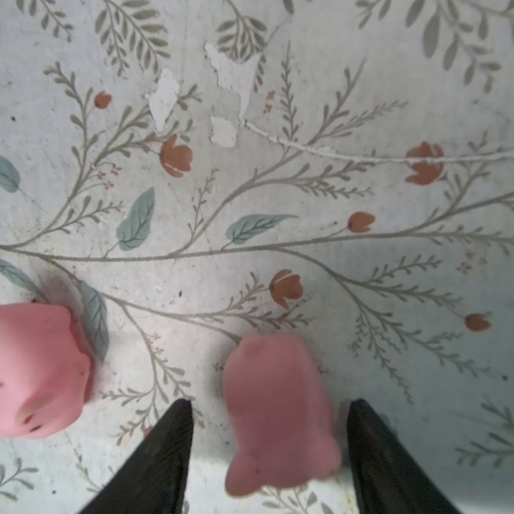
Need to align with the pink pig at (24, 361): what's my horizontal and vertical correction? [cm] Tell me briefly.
Roughly 7.8 cm to the left and 1.6 cm up.
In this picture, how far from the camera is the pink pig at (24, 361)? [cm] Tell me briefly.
Estimated at 9.3 cm.
